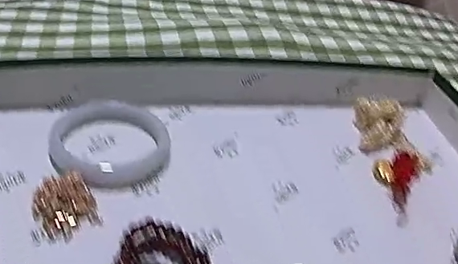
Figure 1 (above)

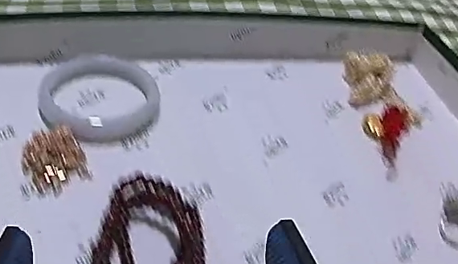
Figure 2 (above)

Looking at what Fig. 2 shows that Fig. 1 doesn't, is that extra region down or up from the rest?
Down.
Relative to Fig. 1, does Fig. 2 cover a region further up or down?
Down.
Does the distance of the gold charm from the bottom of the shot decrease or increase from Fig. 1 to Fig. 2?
Increase.
